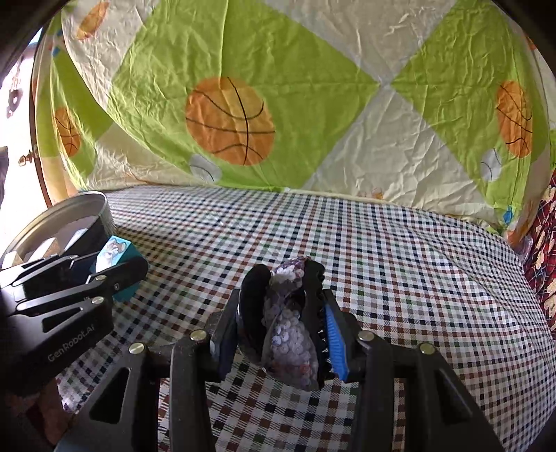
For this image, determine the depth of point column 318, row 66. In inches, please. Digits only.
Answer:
8.9
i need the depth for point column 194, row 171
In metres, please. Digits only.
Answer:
0.380
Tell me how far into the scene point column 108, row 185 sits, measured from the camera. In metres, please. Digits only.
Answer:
0.400
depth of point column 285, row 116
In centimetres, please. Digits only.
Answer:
28.3
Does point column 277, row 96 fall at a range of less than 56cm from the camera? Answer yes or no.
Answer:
yes
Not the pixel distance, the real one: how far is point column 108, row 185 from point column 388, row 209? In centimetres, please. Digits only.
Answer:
63.2
